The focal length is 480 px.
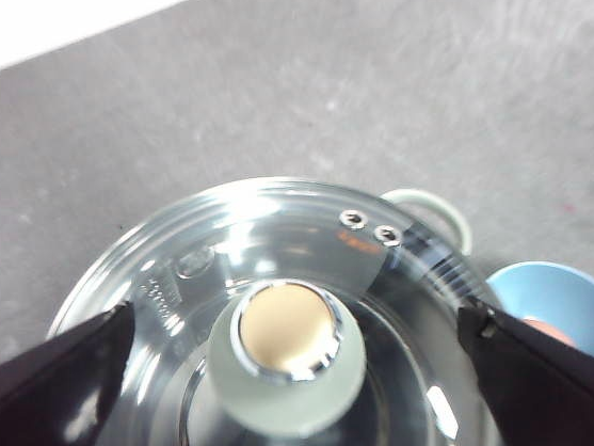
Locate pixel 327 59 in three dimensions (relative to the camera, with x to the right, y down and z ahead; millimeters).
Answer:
(38, -201, 591)

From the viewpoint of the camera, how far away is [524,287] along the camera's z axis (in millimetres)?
385

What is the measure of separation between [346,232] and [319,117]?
0.263m

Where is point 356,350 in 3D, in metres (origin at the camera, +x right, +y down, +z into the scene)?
(0.026, 0.055, 0.211)

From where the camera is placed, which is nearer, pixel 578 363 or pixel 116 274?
pixel 578 363

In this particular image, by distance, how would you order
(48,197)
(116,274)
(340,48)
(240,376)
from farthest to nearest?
(340,48) > (48,197) > (116,274) > (240,376)

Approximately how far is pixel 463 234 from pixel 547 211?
0.214 meters

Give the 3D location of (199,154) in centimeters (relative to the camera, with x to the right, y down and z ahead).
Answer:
(-10.0, -7.1, 50.0)

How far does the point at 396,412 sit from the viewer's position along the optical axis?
0.318 meters

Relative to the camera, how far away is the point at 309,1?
0.661 m

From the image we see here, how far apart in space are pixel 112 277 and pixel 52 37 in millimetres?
454

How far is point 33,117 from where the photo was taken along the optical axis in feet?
1.734

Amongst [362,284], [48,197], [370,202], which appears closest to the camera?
[370,202]

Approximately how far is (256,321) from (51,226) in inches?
13.00

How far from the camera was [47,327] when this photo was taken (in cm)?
39.7

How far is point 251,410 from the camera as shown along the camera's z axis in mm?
198

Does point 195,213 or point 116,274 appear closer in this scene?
point 116,274

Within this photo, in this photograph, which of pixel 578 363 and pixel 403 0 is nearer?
pixel 578 363

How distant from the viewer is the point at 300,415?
7.78 inches

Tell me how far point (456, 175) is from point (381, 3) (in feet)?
1.008

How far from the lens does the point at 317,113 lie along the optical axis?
0.537 m

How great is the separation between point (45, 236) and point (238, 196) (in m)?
0.239

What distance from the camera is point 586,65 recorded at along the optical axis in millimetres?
592
